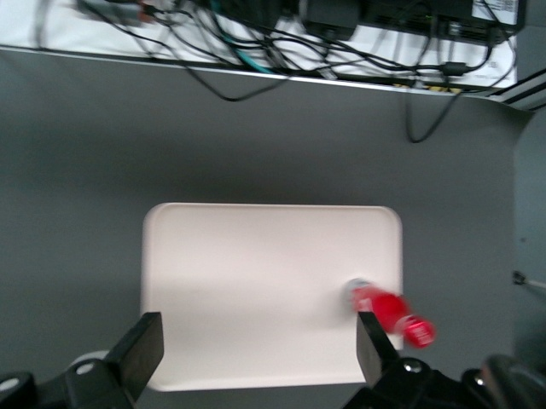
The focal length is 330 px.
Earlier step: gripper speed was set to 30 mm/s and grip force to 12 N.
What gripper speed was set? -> 30 mm/s
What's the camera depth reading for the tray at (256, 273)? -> Approximately 48.2 centimeters.
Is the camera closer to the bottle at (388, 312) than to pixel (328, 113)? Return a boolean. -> True
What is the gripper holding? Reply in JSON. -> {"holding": null}
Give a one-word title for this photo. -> Workspace
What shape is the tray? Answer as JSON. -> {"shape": "rounded rectangle"}
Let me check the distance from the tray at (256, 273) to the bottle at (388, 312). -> Roughly 19.0 centimeters.
